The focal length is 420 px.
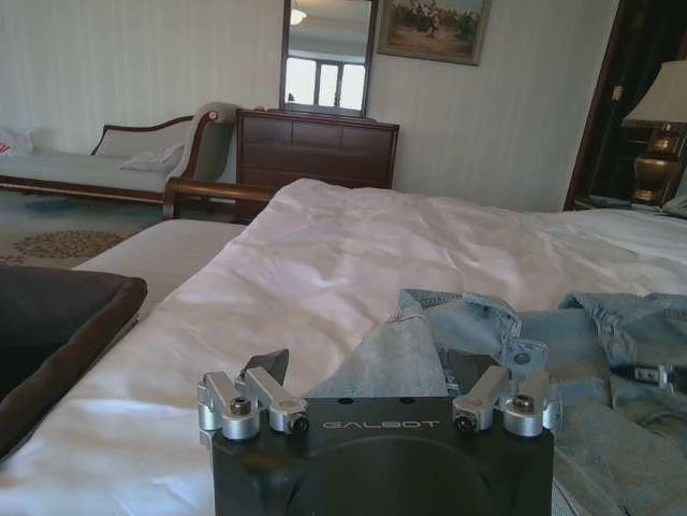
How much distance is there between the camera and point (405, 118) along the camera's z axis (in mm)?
3522

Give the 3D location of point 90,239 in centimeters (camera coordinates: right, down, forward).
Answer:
(-163.5, -15.7, 270.0)

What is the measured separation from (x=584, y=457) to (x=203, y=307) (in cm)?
43.6

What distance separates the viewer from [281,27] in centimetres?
330.2

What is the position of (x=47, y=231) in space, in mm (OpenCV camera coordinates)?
(-1951, -210, 2752)

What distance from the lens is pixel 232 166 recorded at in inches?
137.28

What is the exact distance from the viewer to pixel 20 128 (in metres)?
3.29

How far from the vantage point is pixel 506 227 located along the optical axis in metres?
1.32

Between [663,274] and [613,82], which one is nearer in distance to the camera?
[663,274]

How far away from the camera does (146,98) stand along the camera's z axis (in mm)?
3479

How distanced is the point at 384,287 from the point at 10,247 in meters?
2.65

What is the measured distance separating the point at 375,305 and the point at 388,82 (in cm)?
321.1

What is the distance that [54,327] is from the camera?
0.53 meters

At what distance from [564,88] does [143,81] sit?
11.314 ft

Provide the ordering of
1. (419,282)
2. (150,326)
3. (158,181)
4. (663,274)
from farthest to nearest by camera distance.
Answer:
(158,181) → (663,274) → (419,282) → (150,326)

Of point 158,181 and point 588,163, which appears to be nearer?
point 158,181

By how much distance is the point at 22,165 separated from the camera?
9.691 feet

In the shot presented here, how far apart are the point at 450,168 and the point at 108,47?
295.8cm

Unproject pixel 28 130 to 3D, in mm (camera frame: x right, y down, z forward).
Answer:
(-2483, -1043, 3289)

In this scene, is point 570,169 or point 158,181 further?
point 570,169

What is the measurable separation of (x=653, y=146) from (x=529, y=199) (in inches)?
54.71

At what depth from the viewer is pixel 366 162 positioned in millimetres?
3140

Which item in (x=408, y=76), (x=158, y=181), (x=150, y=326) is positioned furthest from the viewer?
(x=408, y=76)
